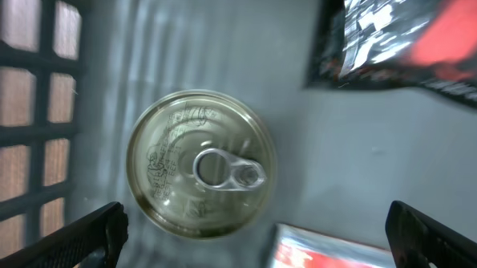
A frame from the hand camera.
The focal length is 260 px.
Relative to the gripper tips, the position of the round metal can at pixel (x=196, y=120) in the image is higher.
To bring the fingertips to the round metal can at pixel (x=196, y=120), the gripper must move 3.7 cm to the left, 0.2 cm up and 7.7 cm forward.
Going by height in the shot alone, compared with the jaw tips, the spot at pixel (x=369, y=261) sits lower.
